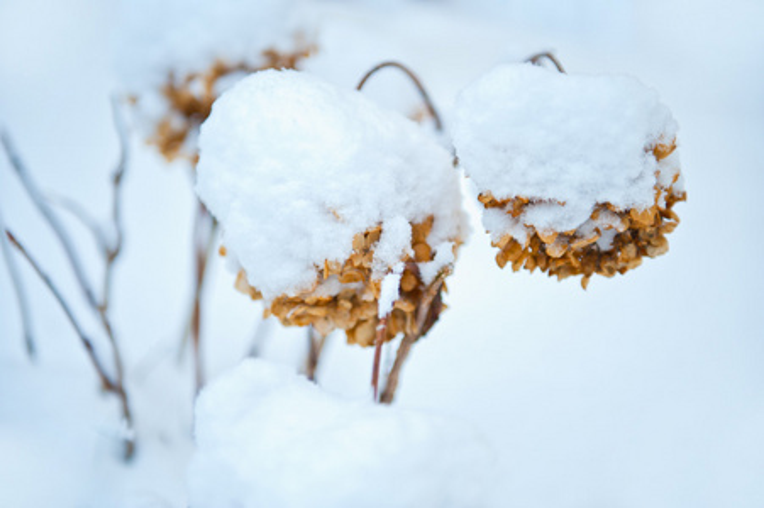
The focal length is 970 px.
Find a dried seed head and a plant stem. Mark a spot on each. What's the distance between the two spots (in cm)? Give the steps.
Dried seed head: pixel (359, 293), depth ≈ 44.7 cm
Plant stem: pixel (415, 83), depth ≈ 50.3 cm
Offset in the image plane ≈ 11.0 cm
Depth offset = 50.3 - 44.7 = 5.6 cm
Straight-line distance = √(offset in the image plane² + depth offset²) = √(11.0² + 5.6²) = 12.3 cm
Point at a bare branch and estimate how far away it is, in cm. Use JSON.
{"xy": [116, 204], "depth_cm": 54.6}
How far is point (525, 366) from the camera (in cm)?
75.2
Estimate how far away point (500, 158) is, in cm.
41.7
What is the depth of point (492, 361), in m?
0.759
